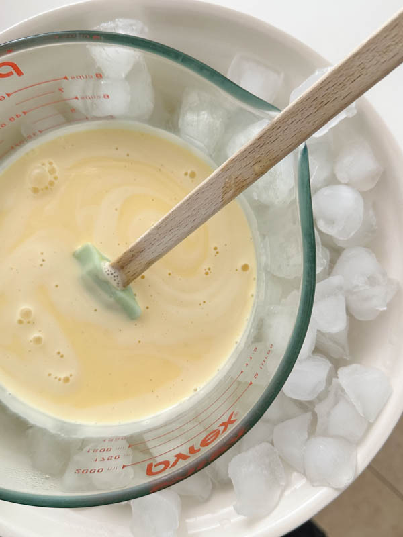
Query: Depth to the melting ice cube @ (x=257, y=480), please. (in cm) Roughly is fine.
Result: ~39 cm
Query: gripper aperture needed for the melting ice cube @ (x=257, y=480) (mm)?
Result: ~27 mm
